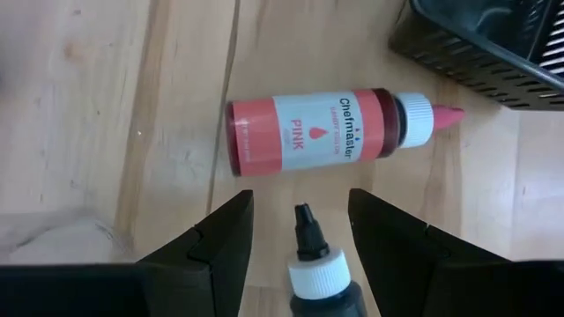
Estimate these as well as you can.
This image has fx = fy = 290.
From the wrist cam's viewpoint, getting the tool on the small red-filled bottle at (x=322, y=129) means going up.
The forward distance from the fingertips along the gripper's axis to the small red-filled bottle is 2.6 cm.
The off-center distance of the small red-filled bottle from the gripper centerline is 0.7 cm to the right.
